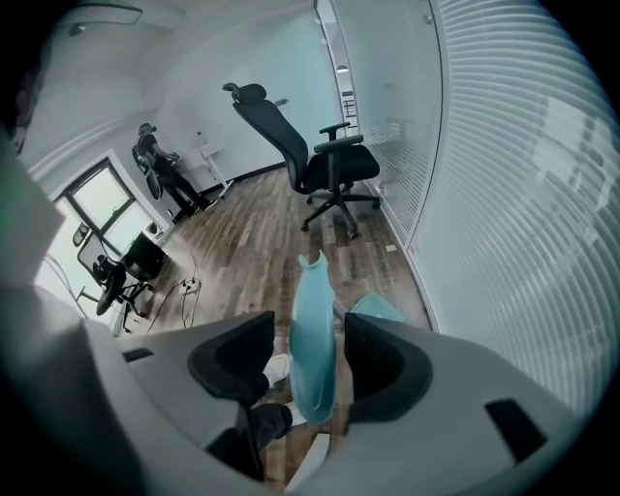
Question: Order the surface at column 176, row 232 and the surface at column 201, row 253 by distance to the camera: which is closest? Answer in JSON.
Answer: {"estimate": "surface at column 201, row 253"}

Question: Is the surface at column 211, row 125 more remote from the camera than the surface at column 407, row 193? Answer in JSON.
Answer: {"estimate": true}

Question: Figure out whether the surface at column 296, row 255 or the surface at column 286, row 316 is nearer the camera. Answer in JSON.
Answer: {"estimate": "surface at column 286, row 316"}

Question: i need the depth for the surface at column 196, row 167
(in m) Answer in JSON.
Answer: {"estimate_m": 1.8}

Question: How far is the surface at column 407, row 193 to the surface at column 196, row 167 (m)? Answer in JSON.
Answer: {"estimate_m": 2.7}

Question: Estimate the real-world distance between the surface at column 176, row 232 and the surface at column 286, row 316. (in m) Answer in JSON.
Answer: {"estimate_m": 2.6}

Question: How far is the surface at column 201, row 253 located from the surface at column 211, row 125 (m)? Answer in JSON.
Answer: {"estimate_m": 2.2}

